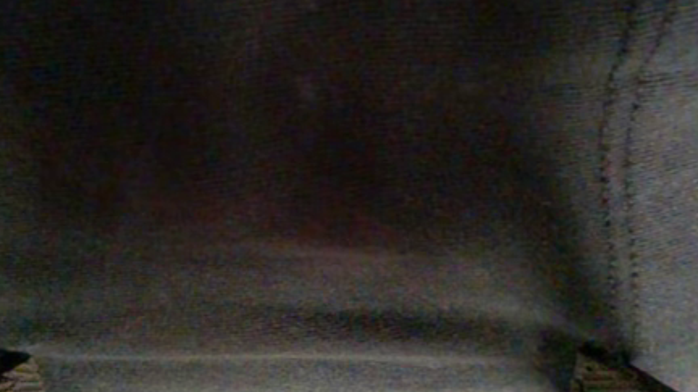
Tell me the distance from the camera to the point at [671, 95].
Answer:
7.4 cm
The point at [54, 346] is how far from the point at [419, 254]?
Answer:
6.8 cm
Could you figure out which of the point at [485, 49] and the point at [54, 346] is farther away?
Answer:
the point at [54, 346]
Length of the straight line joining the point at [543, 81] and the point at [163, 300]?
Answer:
6.8 cm
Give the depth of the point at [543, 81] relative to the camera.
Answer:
7.2 cm
